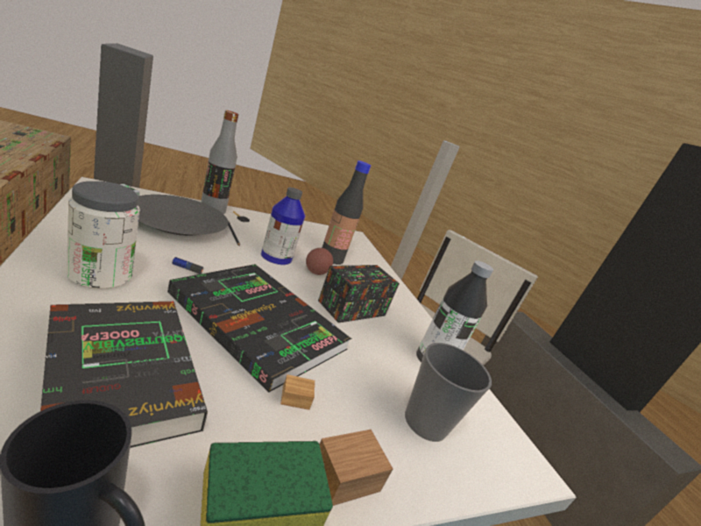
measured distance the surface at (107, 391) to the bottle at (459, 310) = 454 mm
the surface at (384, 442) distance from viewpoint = 454 mm
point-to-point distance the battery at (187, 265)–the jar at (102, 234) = 160 mm
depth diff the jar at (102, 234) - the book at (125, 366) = 96 mm
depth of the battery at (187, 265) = 637 mm
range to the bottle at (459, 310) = 573 mm
